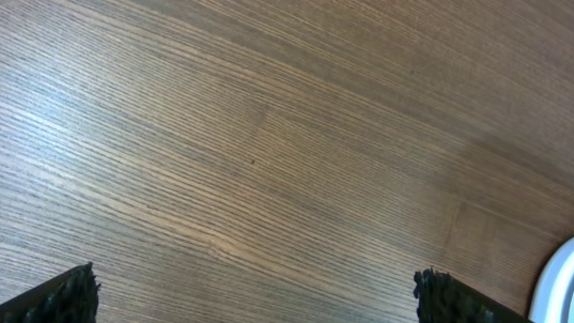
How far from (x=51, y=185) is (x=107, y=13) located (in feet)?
0.347

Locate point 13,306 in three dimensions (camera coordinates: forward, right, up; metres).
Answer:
(0.064, -0.054, -0.029)

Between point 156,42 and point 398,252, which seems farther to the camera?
point 398,252

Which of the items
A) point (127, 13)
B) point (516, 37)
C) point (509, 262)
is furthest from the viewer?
point (516, 37)

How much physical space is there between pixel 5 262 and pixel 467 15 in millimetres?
357

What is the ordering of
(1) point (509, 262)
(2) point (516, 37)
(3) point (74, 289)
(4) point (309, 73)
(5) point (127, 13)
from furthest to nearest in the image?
1. (2) point (516, 37)
2. (1) point (509, 262)
3. (4) point (309, 73)
4. (5) point (127, 13)
5. (3) point (74, 289)

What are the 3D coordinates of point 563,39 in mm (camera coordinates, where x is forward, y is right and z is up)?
(317, 242, 107)

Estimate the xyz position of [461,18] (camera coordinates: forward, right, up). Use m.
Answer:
(0.284, 0.138, 0.113)

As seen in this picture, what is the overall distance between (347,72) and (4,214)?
22.5 cm

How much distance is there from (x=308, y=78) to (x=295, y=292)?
5.55 inches

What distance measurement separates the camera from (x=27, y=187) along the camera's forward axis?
0.587 ft

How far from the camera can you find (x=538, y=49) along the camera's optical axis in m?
0.307

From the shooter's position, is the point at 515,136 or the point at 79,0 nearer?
the point at 79,0

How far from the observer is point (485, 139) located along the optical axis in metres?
0.280

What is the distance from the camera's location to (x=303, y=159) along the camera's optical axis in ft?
0.756

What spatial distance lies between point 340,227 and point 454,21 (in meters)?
0.187

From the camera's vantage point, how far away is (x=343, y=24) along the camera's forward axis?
25.0 cm

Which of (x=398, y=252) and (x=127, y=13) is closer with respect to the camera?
(x=127, y=13)

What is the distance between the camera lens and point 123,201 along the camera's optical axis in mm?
194

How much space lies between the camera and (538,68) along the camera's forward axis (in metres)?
0.305

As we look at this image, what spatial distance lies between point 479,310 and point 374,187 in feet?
0.555

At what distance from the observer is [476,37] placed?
287 mm

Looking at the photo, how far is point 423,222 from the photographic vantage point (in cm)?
25.5
